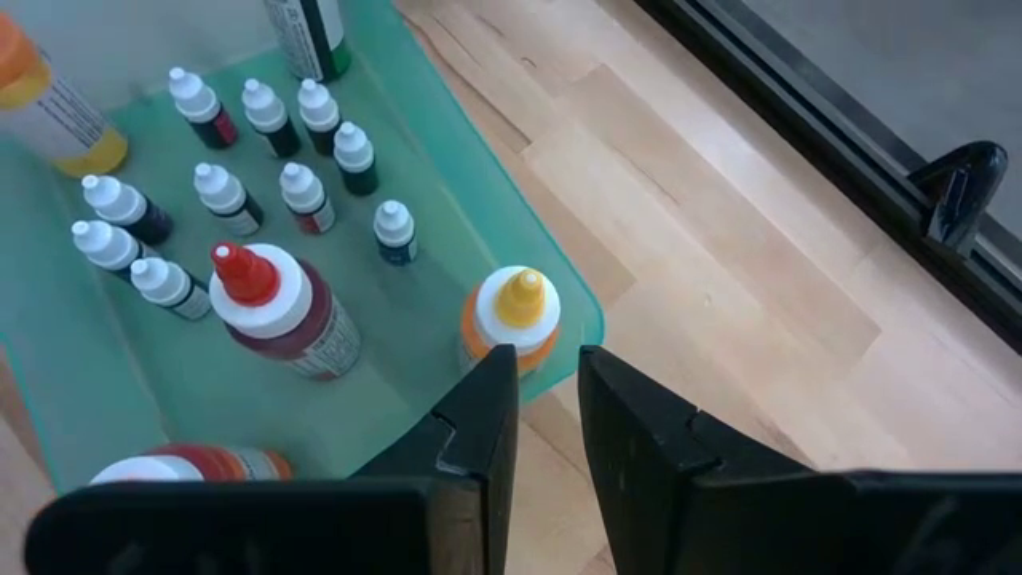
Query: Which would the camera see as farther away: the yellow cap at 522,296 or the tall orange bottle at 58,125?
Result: tall orange bottle
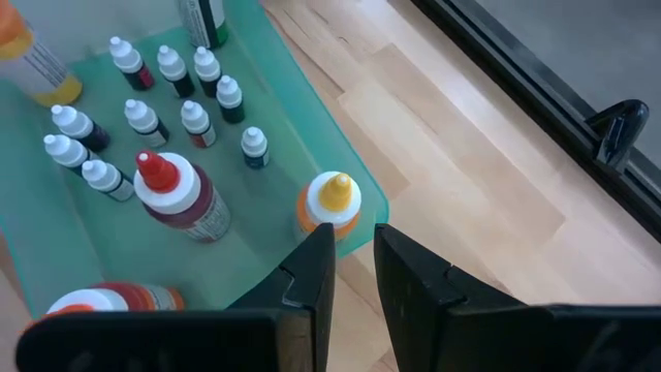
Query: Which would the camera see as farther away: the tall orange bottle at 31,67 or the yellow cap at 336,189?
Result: tall orange bottle
